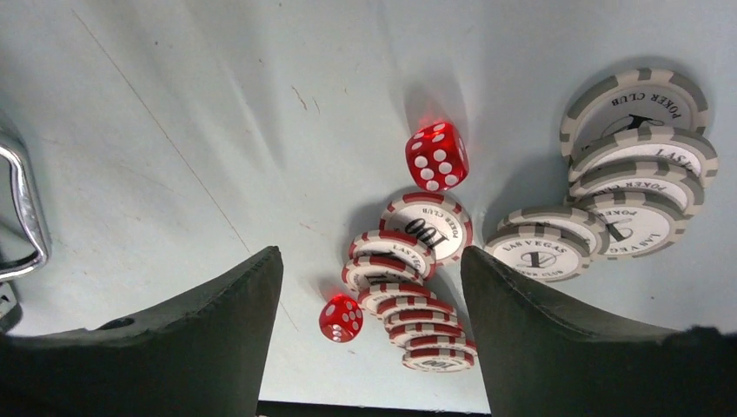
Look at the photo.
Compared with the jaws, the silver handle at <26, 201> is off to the left.
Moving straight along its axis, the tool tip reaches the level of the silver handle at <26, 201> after 0.048 m.
